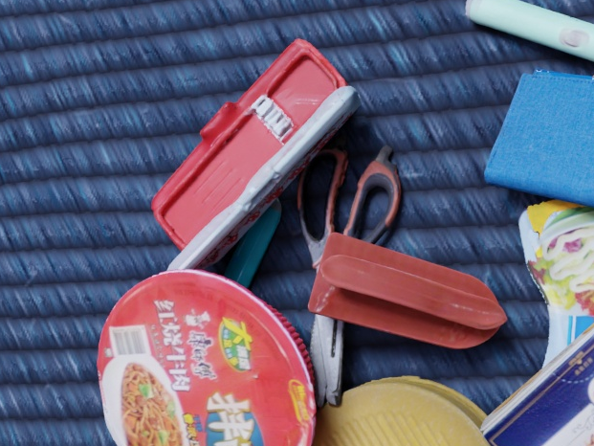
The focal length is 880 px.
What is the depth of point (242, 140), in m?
0.672
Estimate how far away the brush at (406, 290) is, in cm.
66.2
